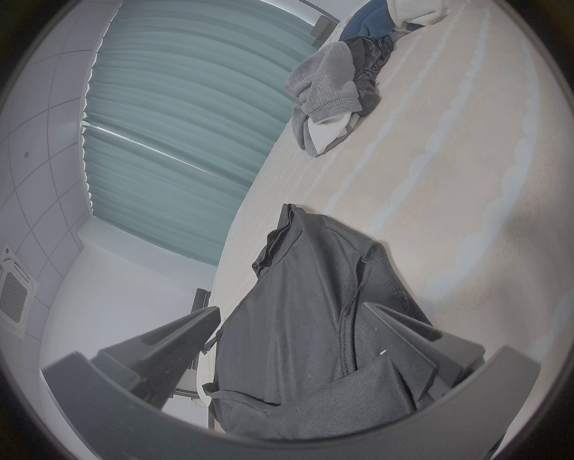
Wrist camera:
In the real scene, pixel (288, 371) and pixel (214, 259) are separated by 2.65 m, point to point.
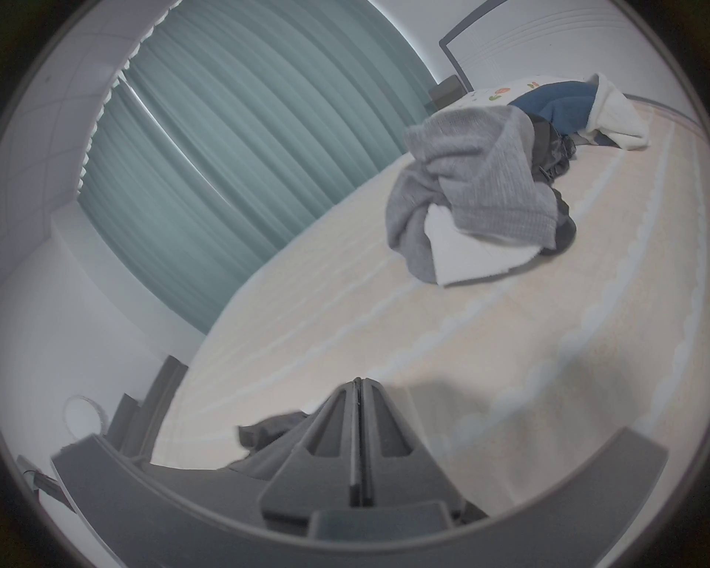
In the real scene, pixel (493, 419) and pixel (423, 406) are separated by 0.05 m, point to point.
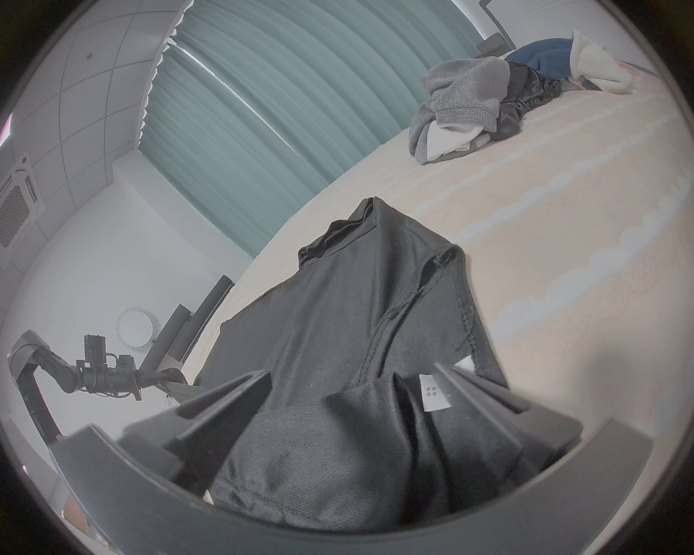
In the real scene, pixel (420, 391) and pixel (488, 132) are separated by 0.30 m, point to point.
